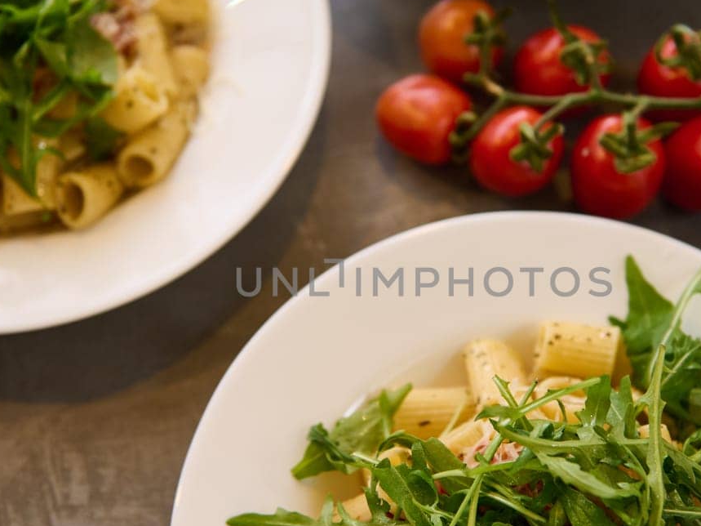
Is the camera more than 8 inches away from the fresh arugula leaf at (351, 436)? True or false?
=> true
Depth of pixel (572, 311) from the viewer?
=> approx. 35.6 centimetres
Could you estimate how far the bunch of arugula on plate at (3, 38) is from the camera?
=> approx. 38.9 centimetres
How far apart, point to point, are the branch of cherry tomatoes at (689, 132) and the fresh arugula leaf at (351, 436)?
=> approx. 16.9 centimetres
